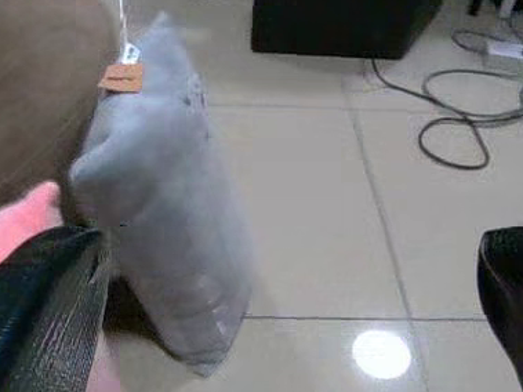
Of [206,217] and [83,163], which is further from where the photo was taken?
[206,217]

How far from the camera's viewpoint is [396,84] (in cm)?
128.9

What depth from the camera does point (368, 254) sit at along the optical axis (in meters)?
0.901

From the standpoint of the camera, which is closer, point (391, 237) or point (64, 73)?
point (64, 73)

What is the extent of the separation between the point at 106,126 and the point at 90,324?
17.81 inches

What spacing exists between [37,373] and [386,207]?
0.946m

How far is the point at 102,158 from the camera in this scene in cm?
49.0

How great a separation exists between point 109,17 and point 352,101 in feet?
2.087

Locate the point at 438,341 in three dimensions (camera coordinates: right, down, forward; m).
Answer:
(0.248, 0.206, 0.795)

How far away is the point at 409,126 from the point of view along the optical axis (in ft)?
3.838

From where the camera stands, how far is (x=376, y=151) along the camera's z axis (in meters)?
1.097

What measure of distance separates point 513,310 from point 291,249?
0.808 meters

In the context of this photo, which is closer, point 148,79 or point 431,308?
point 148,79

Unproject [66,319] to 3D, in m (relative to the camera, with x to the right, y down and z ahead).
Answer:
(-0.027, 0.017, 0.078)

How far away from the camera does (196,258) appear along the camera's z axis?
0.625 metres

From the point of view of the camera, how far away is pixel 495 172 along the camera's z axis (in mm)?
1079

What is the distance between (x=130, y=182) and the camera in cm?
51.0
